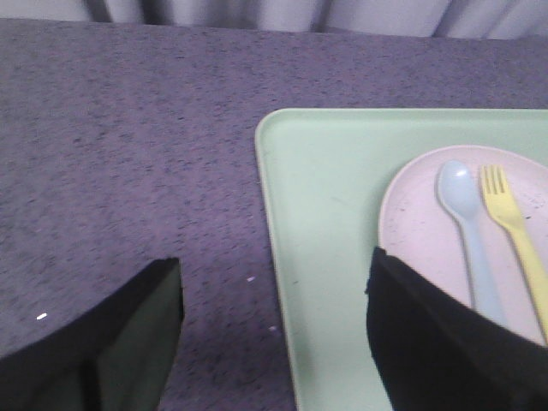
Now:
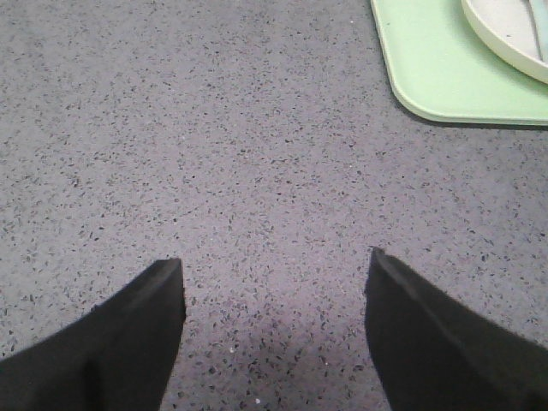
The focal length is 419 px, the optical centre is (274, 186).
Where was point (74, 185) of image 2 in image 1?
out of view
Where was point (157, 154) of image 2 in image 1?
out of view
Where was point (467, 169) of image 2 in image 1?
out of view
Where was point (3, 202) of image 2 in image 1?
out of view
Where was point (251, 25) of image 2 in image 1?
hidden
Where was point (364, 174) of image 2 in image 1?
out of view
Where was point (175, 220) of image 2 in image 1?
out of view
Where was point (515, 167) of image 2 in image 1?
out of view
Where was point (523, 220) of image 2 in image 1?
out of view
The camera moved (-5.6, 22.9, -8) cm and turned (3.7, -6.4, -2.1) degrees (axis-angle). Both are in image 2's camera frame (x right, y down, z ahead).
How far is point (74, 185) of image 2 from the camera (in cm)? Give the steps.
Match in image 1: out of view, so can't triangulate
Depth by eye ~ 25.3 cm
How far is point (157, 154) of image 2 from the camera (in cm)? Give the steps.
Match in image 1: out of view, so can't triangulate
Depth by eye ~ 27.0 cm
